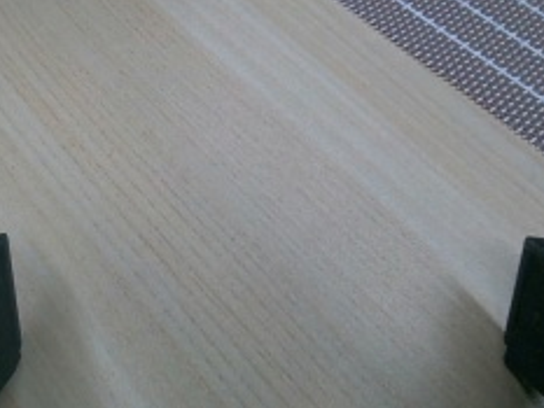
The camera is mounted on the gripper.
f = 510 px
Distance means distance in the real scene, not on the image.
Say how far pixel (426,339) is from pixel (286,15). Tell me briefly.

Around 9.0 cm, point to point.

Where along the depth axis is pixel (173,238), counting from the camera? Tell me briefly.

Approximately 10.6 cm.

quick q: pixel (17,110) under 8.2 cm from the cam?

nope

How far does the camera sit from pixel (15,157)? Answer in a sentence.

It's about 11.1 cm away.

